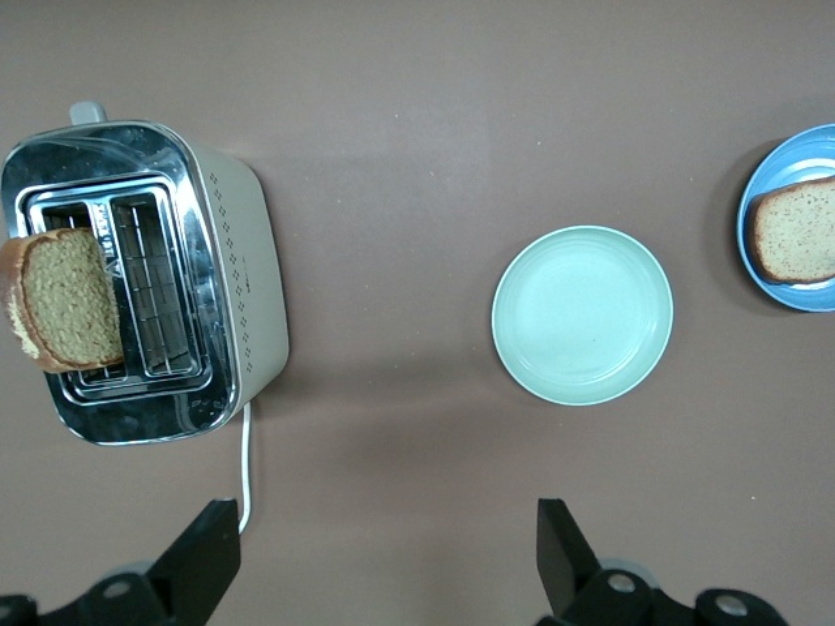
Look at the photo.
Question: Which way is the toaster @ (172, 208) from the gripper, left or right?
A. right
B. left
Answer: B

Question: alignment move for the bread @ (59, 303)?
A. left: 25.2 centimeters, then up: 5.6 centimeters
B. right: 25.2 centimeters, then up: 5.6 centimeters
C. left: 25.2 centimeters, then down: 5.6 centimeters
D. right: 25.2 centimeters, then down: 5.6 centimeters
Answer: A

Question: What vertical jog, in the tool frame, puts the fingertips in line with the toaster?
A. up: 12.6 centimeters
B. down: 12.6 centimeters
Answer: A

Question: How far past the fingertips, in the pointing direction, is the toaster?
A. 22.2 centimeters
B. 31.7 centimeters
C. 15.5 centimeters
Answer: A

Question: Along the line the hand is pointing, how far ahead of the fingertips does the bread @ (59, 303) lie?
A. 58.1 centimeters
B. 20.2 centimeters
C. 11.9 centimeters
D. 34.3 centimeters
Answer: B

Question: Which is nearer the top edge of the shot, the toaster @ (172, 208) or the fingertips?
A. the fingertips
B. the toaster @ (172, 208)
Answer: B

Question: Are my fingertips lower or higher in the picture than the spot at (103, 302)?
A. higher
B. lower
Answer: B

